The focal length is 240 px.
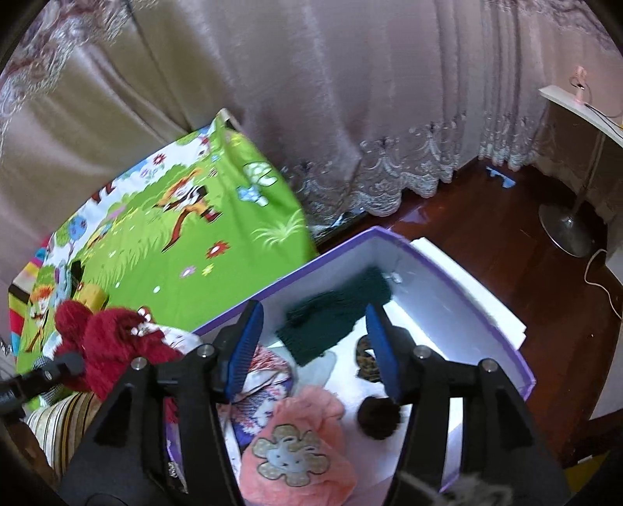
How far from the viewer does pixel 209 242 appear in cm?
31.7

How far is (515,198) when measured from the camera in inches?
40.76

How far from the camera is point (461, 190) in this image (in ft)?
3.759

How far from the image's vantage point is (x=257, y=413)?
202 mm

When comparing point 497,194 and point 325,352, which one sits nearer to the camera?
point 325,352

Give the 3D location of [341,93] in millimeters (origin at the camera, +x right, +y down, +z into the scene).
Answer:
(79, -439, 608)

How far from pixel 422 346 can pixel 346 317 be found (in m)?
0.221

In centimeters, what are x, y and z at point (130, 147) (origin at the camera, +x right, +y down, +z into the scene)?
(-54.6, -28.0, 51.0)

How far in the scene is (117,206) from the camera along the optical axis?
0.537 meters

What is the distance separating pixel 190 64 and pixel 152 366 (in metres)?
0.669

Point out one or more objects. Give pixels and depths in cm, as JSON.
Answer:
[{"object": "small dark pom-pom", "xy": [380, 419], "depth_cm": 21.1}, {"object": "patterned cloth", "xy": [265, 374], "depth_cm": 21.9}]

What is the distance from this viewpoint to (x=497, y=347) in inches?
6.10

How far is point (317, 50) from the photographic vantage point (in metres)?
0.487

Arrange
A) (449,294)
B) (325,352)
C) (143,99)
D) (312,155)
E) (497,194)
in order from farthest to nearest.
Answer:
(497,194) > (312,155) > (143,99) > (325,352) > (449,294)

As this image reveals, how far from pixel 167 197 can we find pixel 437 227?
1.065 metres

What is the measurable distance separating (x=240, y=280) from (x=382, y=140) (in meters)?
0.694

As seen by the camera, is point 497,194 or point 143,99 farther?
point 497,194

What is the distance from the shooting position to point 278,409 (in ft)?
0.649
